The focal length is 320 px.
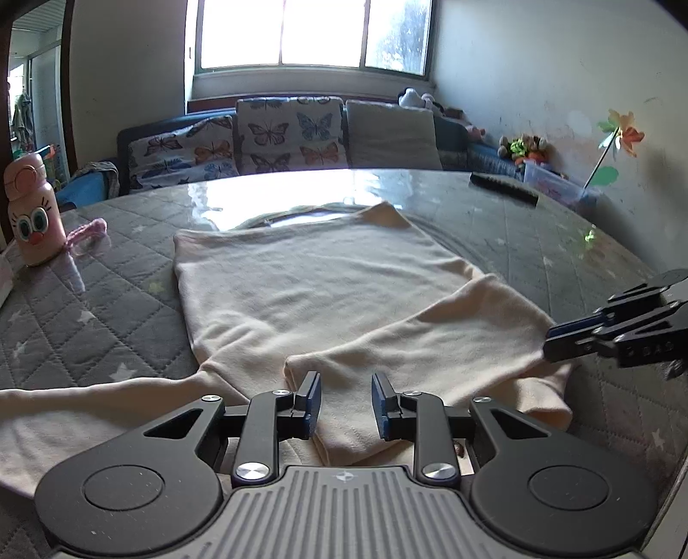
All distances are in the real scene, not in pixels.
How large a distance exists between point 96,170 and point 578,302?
1874mm

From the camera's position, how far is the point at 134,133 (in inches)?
52.34

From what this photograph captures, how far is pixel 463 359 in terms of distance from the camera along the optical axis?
224mm

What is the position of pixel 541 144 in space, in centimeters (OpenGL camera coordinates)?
(122.4, 101.4, -157.8)

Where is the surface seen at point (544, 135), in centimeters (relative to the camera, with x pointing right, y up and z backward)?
(126.7, 109.7, -157.8)

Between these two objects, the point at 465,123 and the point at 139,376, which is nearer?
the point at 139,376

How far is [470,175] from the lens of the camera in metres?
0.707

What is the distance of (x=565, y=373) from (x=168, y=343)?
1.019ft

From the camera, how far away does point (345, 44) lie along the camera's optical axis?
2.108 meters

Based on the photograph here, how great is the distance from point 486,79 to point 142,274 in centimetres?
266.2

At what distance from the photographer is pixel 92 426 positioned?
0.149 metres

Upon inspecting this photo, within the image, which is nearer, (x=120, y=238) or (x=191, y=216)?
(x=120, y=238)

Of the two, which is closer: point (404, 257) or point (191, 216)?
point (404, 257)

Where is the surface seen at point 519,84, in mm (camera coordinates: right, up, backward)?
(1194, 1538, -1603)

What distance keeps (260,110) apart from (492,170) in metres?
1.499

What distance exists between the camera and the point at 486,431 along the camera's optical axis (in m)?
0.073

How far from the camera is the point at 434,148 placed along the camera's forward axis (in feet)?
6.190

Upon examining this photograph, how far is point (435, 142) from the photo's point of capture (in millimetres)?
1943

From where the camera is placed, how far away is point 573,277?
1.179 ft

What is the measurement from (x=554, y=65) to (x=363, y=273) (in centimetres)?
220.0

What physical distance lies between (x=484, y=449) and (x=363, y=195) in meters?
0.482

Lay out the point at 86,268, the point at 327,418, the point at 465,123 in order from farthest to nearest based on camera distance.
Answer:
the point at 465,123 → the point at 86,268 → the point at 327,418

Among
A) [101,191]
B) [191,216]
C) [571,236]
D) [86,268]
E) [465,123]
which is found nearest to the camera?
[86,268]
